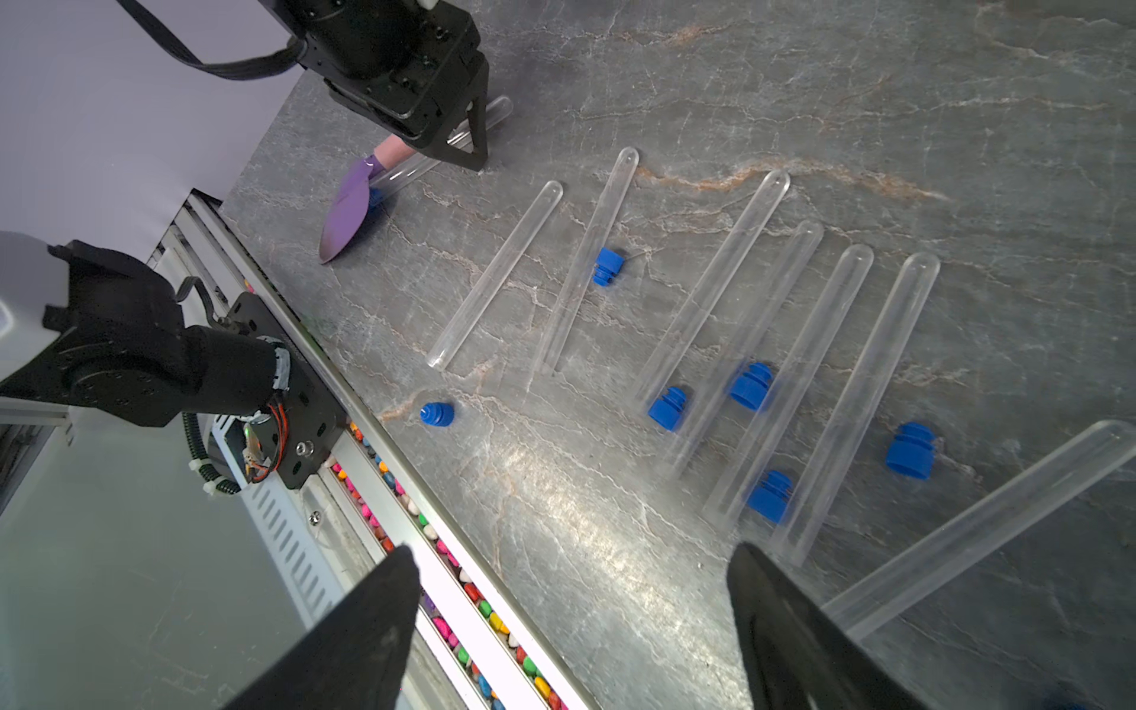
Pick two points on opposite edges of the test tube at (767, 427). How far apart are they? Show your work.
True size ≈ 15.4 cm
Edge pixels: (714, 525), (866, 246)
Size in the image = √((866 - 714)² + (525 - 246)²) = 318 px
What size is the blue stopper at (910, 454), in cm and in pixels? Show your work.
True size ≈ 2.3 cm
Edge pixels: (905, 475), (918, 424)
Size in the image = √((918 - 905)² + (475 - 424)²) = 53 px
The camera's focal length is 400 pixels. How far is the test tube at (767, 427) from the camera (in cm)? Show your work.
Depth = focal length · true size / size in the image = 400 · 15.4 / 318 = 19.4 cm
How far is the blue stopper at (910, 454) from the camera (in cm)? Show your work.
Depth = focal length · true size / size in the image = 400 · 2.3 / 53 = 17.4 cm
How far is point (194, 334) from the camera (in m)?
0.30
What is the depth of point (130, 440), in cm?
42.2
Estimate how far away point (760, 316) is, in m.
0.22
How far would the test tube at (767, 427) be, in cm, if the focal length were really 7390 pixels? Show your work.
Depth = focal length · true size / size in the image = 7390 · 15.4 / 318 = 357.9 cm
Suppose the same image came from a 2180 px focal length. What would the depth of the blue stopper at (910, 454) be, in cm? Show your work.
Depth = focal length · true size / size in the image = 2180 · 2.3 / 53 = 94.6 cm
